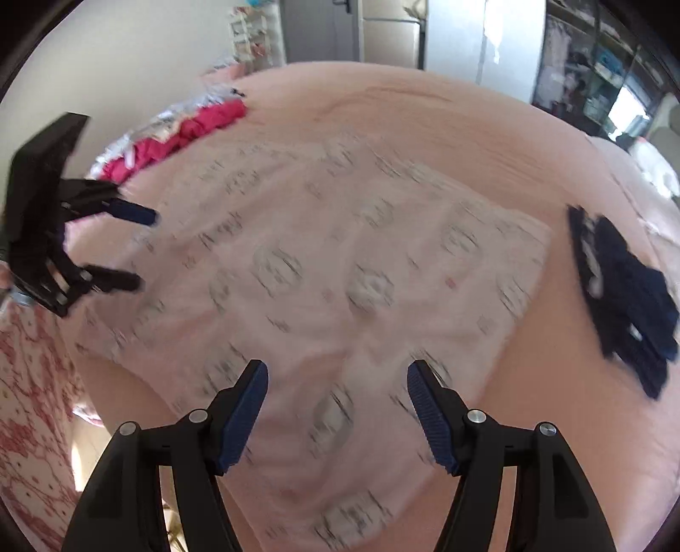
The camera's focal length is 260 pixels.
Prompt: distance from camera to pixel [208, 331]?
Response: about 17.8 cm

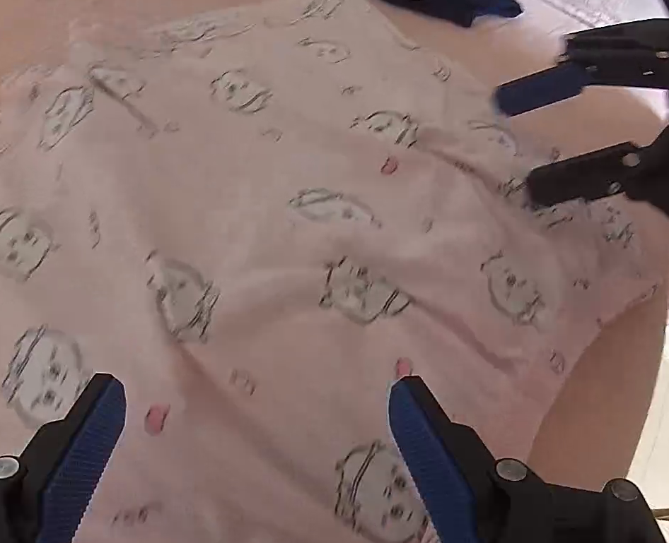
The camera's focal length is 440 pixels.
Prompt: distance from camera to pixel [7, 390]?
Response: about 12.4 cm

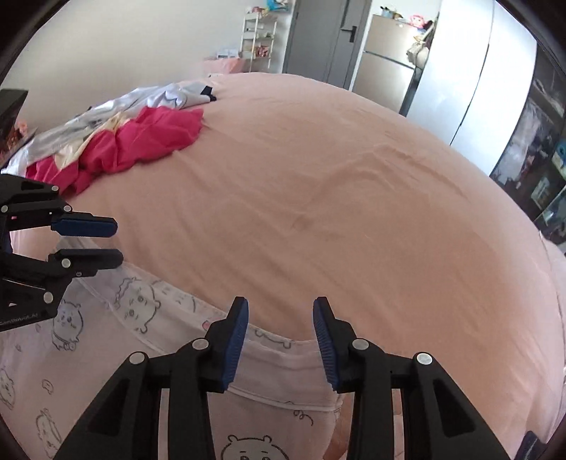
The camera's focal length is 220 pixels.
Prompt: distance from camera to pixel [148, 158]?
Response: about 21.8 cm

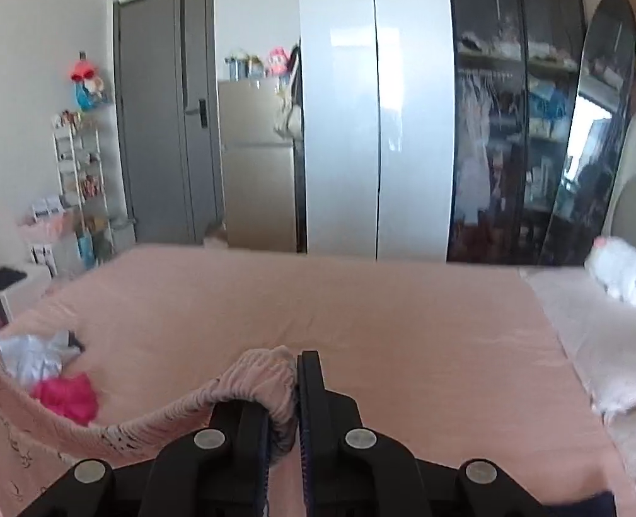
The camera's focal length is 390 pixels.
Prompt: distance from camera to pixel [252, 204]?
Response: about 219.5 cm

